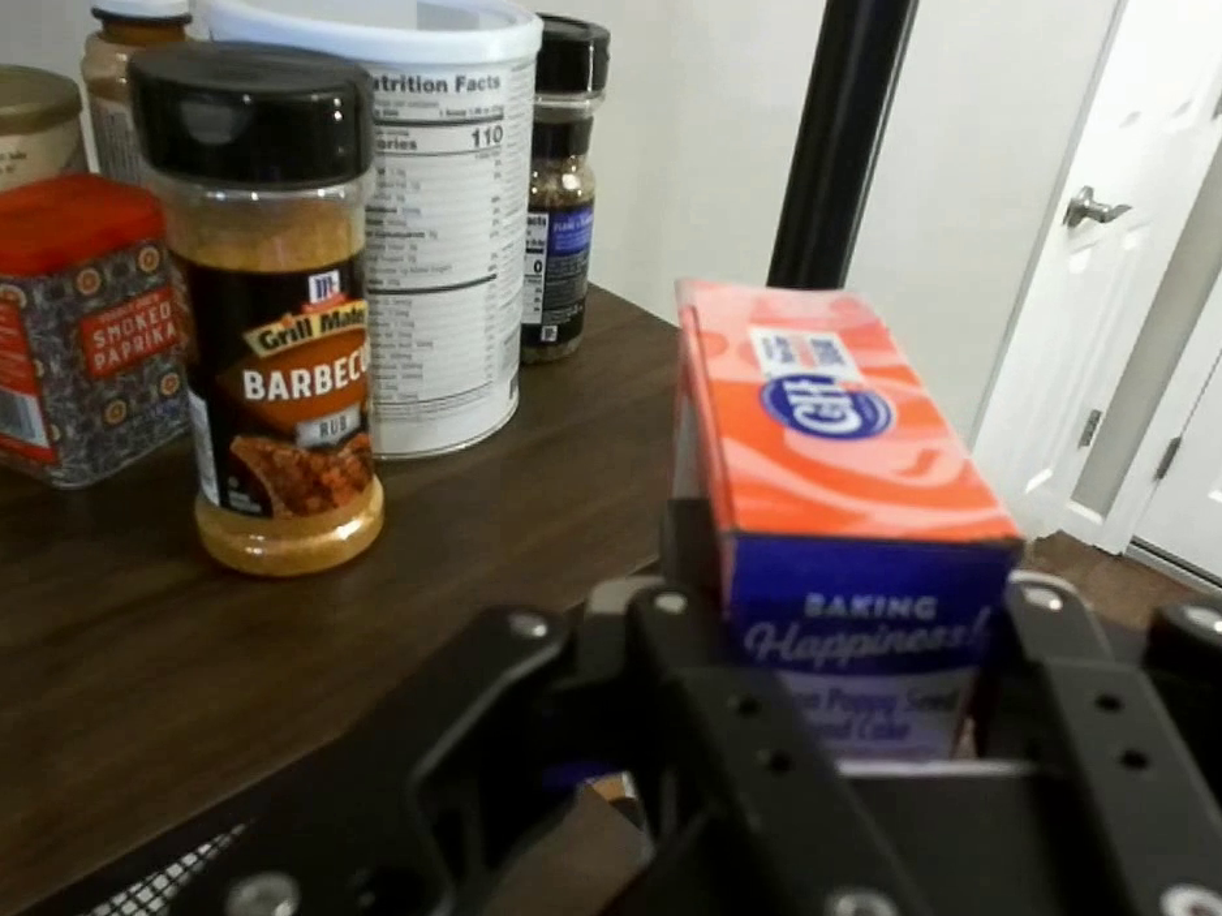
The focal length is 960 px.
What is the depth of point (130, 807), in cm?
21.1
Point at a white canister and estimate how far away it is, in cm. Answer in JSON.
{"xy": [448, 236], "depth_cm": 29.8}
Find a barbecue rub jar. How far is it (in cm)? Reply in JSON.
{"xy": [279, 352], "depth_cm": 24.3}
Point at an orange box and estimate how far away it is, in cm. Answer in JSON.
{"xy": [848, 430], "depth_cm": 14.0}
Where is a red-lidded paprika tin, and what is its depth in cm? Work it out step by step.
Location: (57, 325)
Edge pixels: (25, 183), (104, 478)
Size in pixels = √((104 − 25)² + (478 − 183)²) = 305 px
Real size ≈ 9.2 cm
Distance from the camera = focal length × real size ÷ size in pixels = 960 × 9.2 ÷ 305 = 29.0 cm
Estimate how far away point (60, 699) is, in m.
0.234
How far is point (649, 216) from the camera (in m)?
0.865
